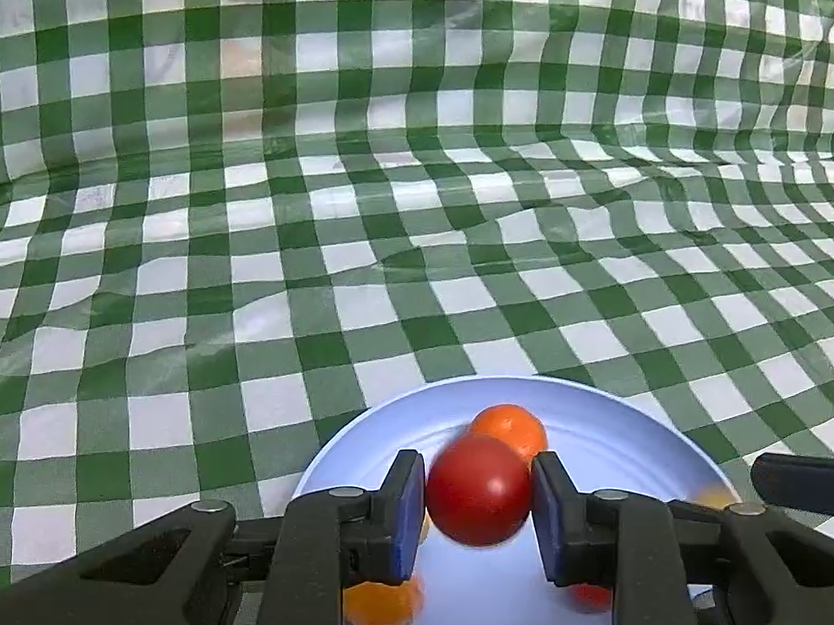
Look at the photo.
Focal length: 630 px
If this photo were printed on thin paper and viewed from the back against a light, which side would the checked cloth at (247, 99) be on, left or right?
right
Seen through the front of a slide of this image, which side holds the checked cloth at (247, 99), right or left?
left
